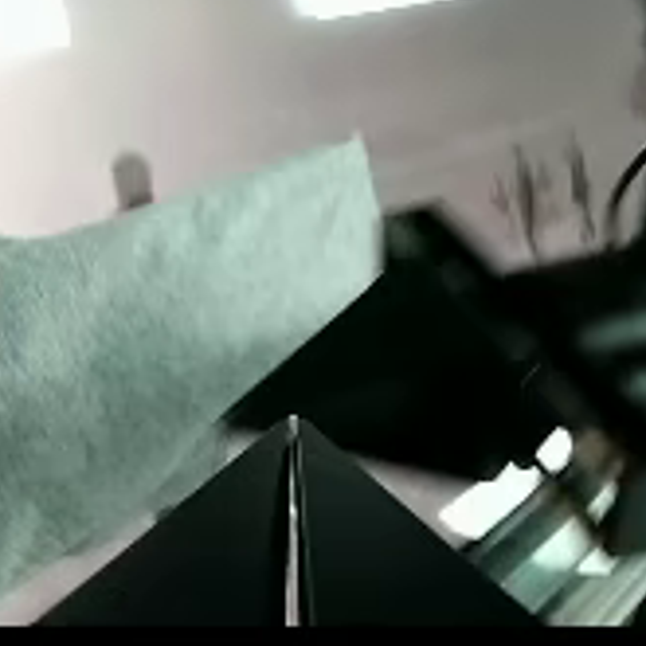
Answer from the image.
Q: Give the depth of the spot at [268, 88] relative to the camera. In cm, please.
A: Roughly 46.8cm
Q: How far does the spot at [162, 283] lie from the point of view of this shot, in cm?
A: Roughly 42.5cm
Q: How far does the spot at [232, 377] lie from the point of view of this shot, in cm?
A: Roughly 45.7cm
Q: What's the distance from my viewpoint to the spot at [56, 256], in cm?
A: Roughly 39.0cm
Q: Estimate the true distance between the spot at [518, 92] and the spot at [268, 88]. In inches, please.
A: Roughly 8.8in
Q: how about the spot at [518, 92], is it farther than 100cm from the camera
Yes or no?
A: No
